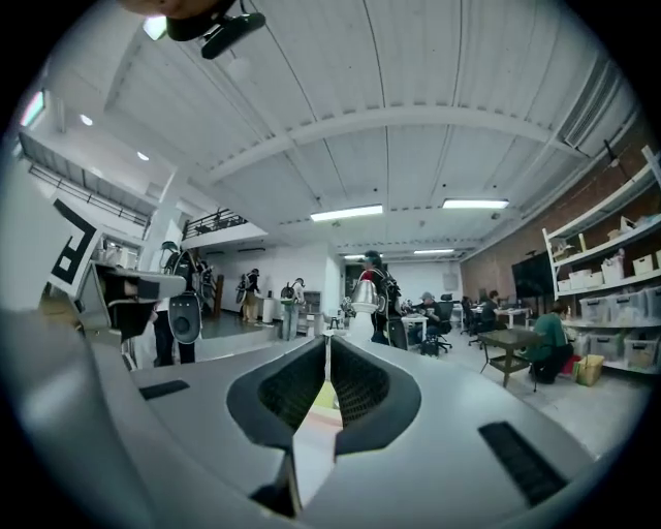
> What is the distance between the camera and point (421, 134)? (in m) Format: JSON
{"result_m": 1.366}
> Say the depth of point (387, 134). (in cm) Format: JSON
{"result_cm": 145.7}
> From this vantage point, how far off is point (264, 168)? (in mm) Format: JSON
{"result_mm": 2047}
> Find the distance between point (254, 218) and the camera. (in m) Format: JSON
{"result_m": 3.146}
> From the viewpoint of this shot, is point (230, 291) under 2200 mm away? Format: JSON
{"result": false}
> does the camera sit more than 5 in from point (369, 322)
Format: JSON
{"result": true}
